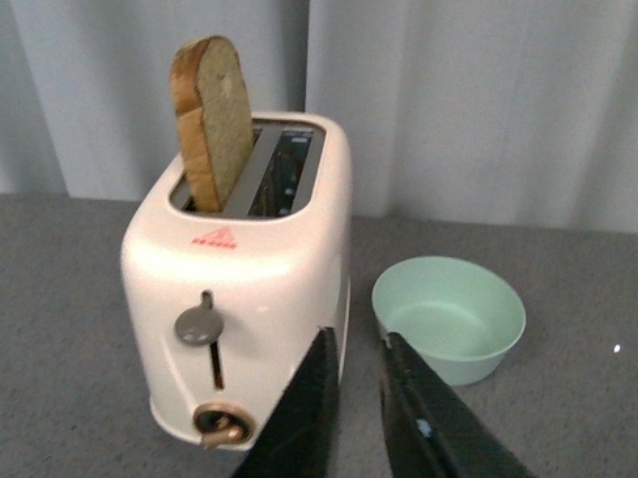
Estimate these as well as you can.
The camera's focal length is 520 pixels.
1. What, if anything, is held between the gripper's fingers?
Nothing; the gripper is empty.
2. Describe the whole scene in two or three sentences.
A glossy white two-slot toaster with a slice of bread sticking up from one slot stands on a dark grey surface, and an empty mint-green bowl sits to its right. A pale grey curtain hangs behind them. The dark fingers of a gripper reach in from the bottom edge of the view.
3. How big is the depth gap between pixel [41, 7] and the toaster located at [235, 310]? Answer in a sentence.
Pixel [41, 7] is farther by 22.5 centimetres.
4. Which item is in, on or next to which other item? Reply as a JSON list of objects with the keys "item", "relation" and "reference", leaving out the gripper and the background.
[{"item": "bread slice", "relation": "in", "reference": "toaster"}, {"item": "bowl", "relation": "next to", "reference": "toaster"}, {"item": "toaster", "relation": "on", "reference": "grey surface"}, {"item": "bowl", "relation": "on", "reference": "grey surface"}]
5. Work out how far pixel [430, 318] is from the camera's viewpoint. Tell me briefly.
Approximately 46.6 centimetres.
